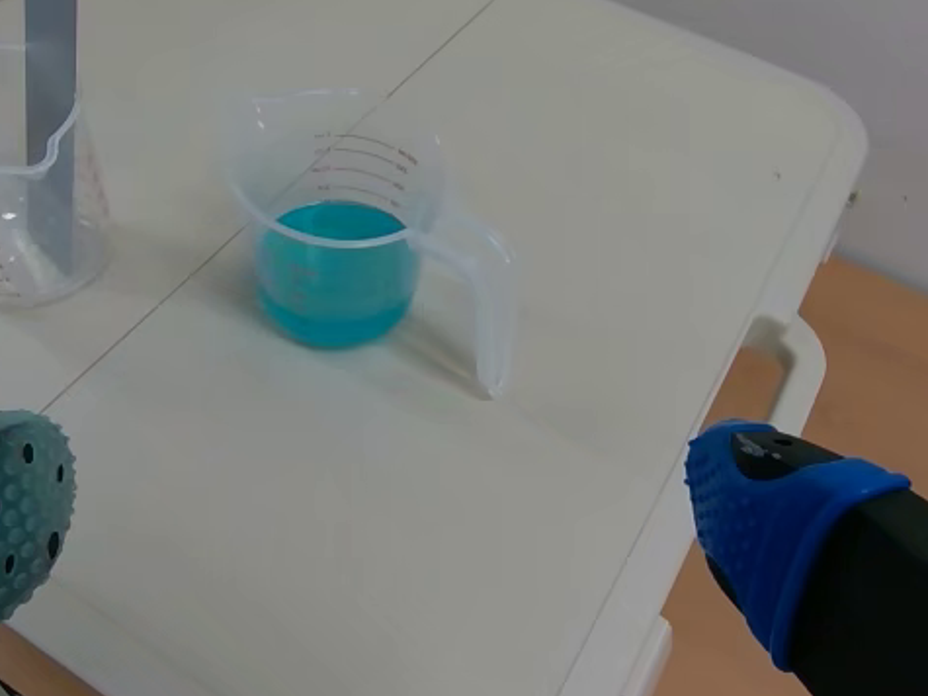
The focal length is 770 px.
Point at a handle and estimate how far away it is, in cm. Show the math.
Pixel: (794, 345)
Endpoints: (776, 321), (806, 418)
Size in the image = √((806 − 776)² + (418 − 321)²) = 102 px
Actual size ≈ 5.4 cm
Distance from the camera = focal length × actual size / size in the image = 770 × 5.4 / 102 = 40.8 cm
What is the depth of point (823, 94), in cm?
50.2
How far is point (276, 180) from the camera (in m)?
0.351
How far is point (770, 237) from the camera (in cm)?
42.6
